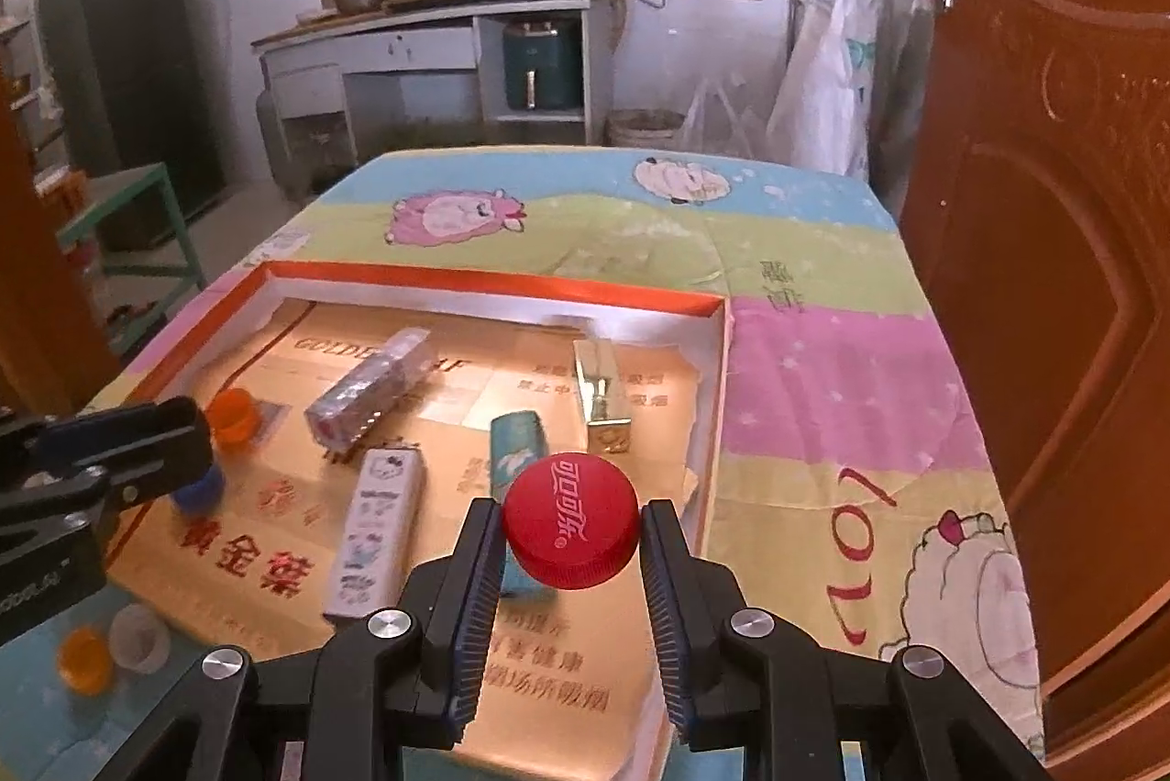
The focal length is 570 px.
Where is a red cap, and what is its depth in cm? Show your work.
Pixel: (568, 508)
Endpoints: (502, 520), (638, 520)
Span in the image = 638 - 502 = 136 px
Real span ≈ 2.9 cm
Distance from the camera = focal length * real span / span in the image = 570 * 2.9 / 136 = 12.2 cm
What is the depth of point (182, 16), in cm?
177.9
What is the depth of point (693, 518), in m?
0.21
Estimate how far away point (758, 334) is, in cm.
30.9
